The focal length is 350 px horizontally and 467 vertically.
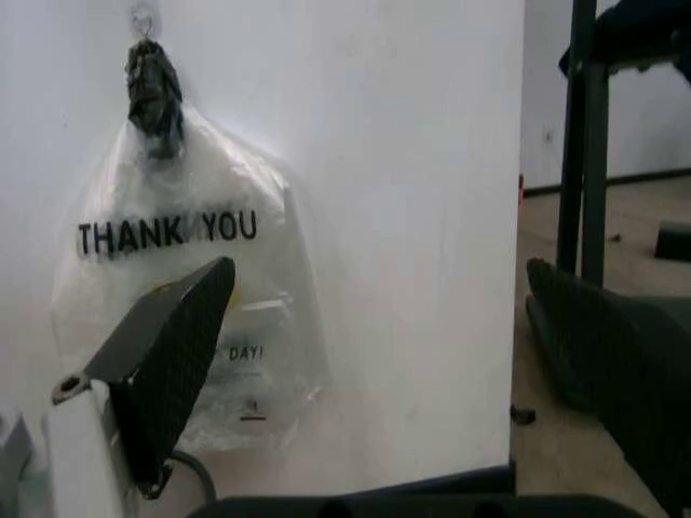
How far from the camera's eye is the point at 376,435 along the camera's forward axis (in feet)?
1.925

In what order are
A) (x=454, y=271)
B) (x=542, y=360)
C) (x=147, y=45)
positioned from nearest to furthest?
(x=147, y=45) < (x=454, y=271) < (x=542, y=360)

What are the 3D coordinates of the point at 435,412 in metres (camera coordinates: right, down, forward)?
(0.158, 0.194, 0.589)

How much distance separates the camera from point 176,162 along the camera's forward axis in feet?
1.490

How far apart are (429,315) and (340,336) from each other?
5.61 inches

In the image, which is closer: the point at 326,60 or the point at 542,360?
the point at 326,60

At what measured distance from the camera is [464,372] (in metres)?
0.580

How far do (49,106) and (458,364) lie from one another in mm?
652

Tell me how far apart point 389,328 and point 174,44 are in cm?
42.5

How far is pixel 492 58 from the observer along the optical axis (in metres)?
0.490

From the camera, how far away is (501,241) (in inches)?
21.35

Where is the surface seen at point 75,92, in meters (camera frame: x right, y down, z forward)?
(-0.350, -0.164, 0.452)

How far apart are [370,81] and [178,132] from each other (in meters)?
0.260

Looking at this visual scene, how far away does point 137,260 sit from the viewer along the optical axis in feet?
1.510

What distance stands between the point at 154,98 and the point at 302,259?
24.3 cm

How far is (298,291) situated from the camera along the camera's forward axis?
0.509m

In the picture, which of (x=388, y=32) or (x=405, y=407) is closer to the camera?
(x=388, y=32)

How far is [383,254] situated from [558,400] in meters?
0.589

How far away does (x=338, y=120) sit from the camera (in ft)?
1.599

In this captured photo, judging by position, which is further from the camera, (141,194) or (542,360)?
(542,360)

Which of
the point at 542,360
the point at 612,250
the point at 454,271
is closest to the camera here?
the point at 454,271

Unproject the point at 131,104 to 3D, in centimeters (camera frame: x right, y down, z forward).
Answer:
(-26.5, -14.7, 43.5)

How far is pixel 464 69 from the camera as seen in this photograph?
1.608ft
